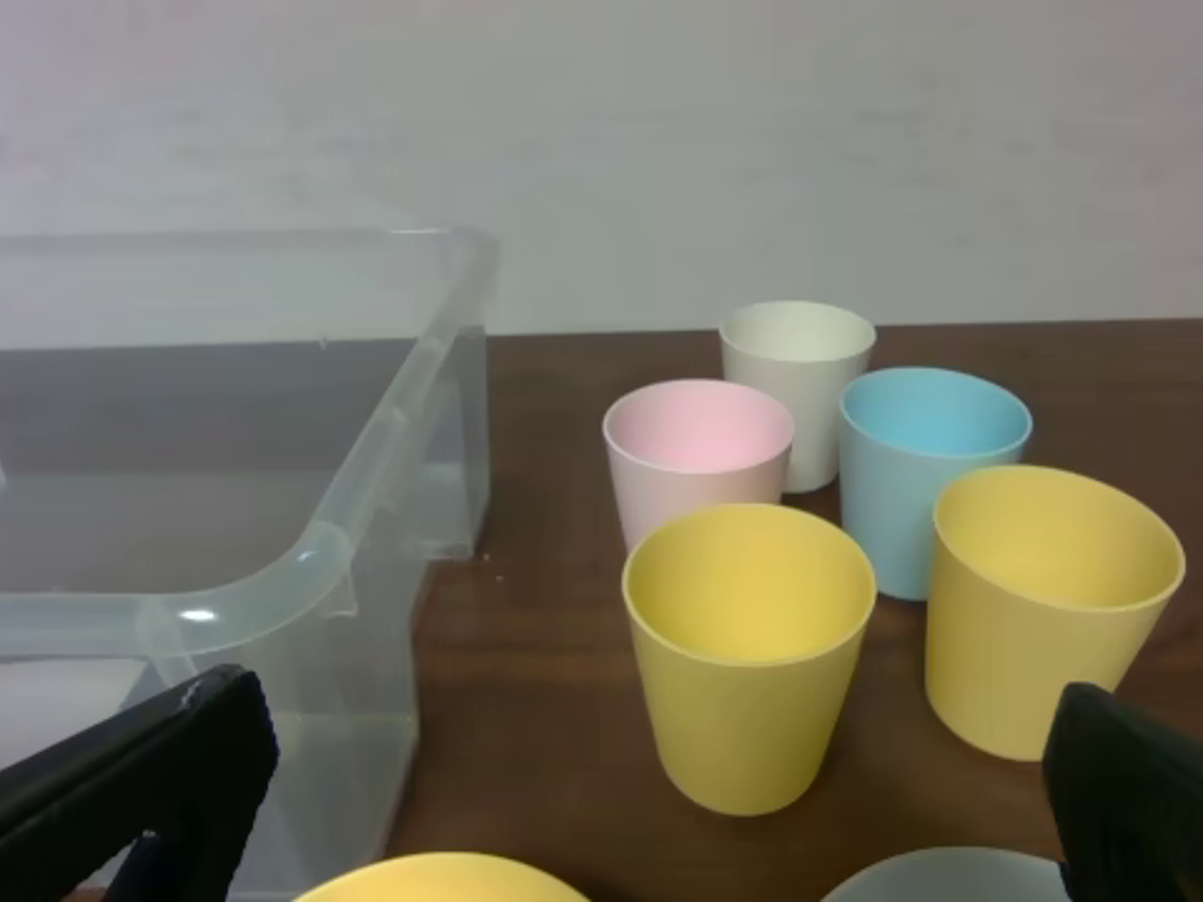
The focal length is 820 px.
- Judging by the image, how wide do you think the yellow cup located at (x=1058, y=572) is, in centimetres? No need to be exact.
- Probably around 7cm.
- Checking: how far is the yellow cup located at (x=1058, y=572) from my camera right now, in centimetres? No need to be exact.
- 30cm or so.
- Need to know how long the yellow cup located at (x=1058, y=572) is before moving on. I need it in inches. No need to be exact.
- 4in or so.
